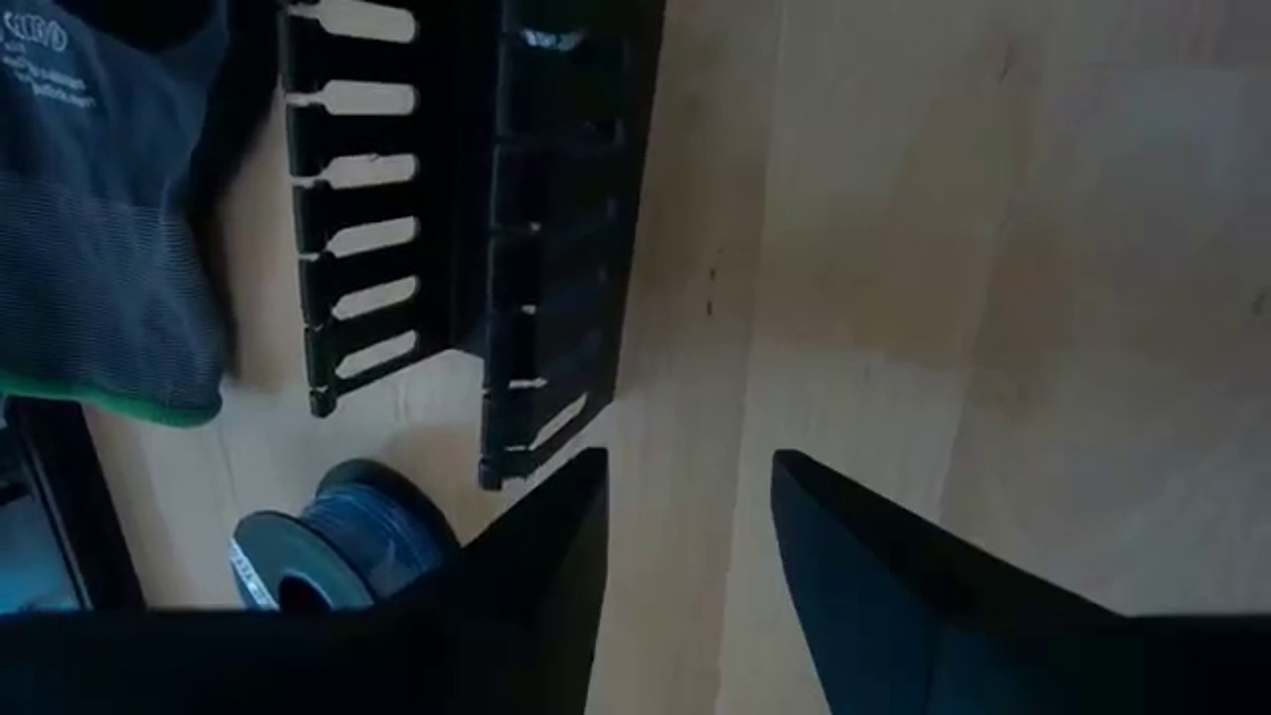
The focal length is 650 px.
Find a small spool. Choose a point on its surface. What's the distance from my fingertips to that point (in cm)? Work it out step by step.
Where the fingertips would meet: pixel (700, 475), depth ≈ 11.0 cm
Small spool: pixel (328, 559), depth ≈ 17.9 cm
Ahead = object depth − fingertip depth = 17.9 − 11.0 = 6.9 cm
Right of the fingertips ≈ -9.7 cm
Down from the fingertips ≈ 3.6 cm
Total distance = √(ahead² + right² + down²) = √(6.9² + (-9.7)² + 3.6²) = 12.4 cm
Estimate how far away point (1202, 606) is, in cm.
11.8
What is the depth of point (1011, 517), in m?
0.128
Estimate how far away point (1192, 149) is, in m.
0.098
